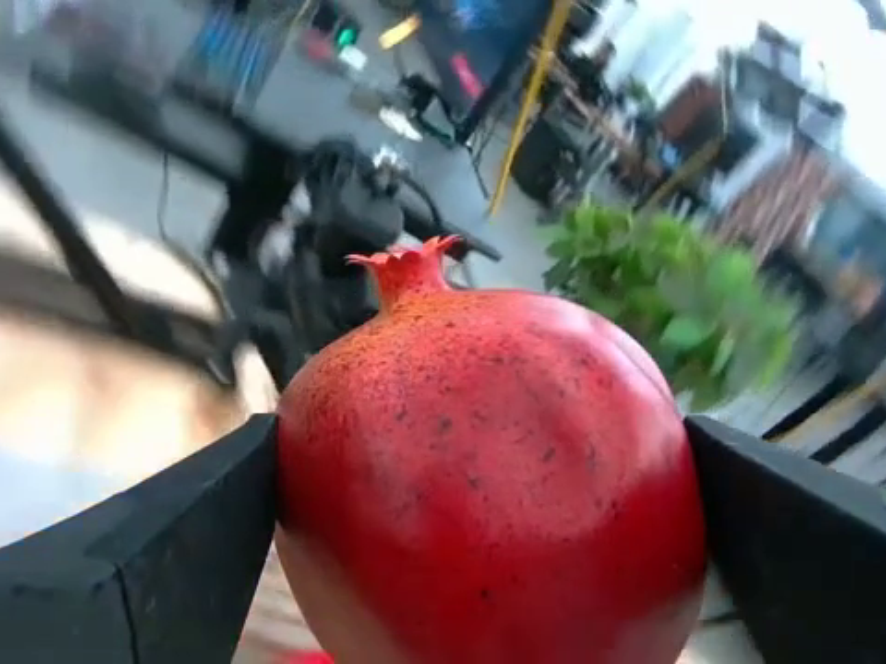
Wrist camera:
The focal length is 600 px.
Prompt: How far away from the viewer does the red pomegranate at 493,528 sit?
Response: 3.1 inches, roughly.

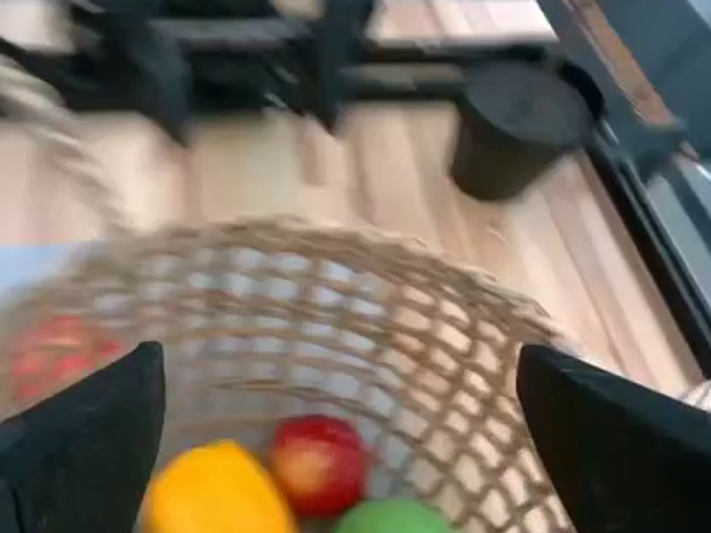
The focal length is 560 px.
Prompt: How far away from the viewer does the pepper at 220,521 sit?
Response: 11.1 inches, roughly.

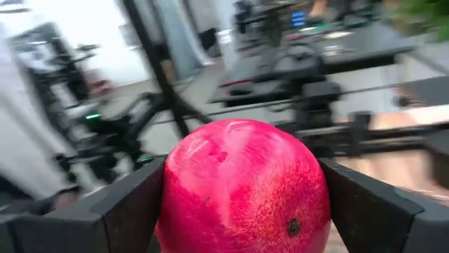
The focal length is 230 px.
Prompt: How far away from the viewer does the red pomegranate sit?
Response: 3.1 inches, roughly.

